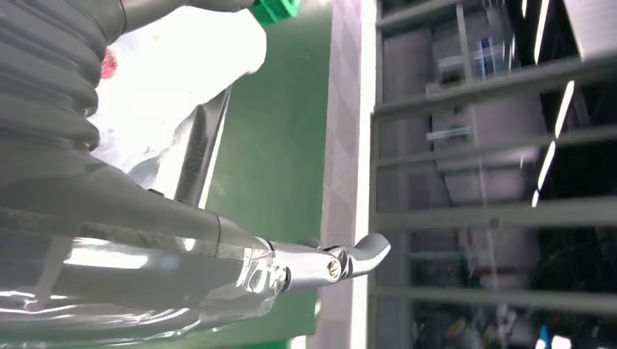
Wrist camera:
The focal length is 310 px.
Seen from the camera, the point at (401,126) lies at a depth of 2.98 meters.
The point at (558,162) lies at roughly 2.26 meters from the camera.
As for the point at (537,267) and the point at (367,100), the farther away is the point at (367,100).
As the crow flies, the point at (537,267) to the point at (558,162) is 0.79 meters.
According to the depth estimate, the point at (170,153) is 0.27 meters from the camera.
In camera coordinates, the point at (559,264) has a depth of 2.03 meters.
